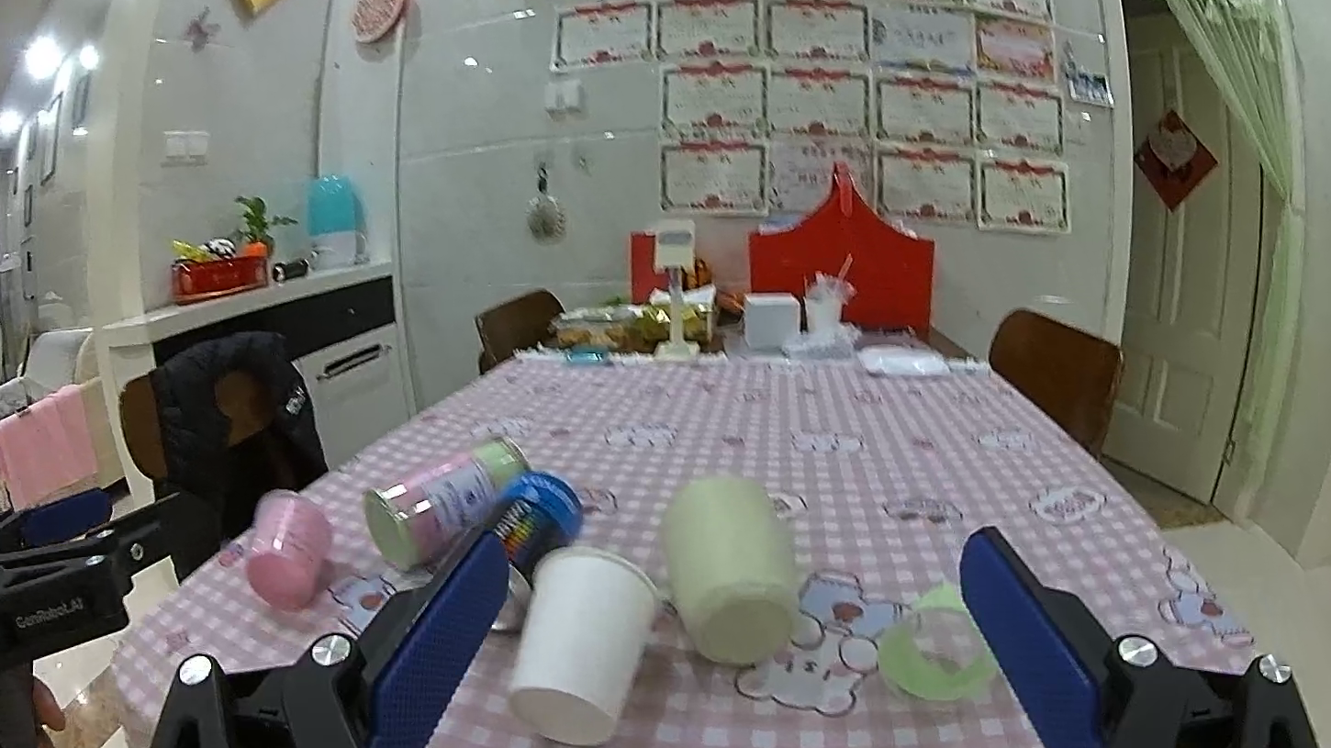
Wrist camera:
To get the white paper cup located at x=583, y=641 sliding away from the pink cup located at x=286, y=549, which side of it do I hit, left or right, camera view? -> Left
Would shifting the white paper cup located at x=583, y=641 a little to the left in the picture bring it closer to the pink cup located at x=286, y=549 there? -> Yes
